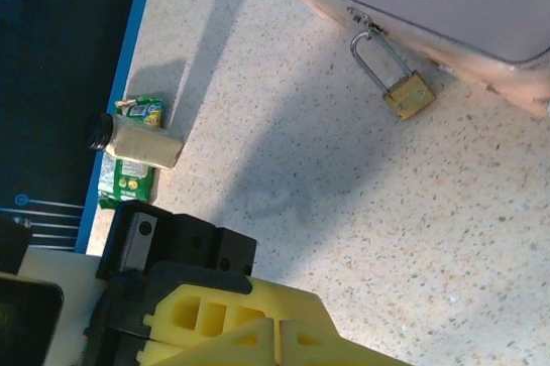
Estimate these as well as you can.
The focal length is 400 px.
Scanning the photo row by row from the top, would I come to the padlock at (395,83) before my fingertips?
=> Yes.
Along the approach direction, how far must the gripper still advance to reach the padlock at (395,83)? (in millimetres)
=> 237 millimetres.
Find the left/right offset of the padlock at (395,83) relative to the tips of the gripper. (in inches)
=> 3.5 inches right.
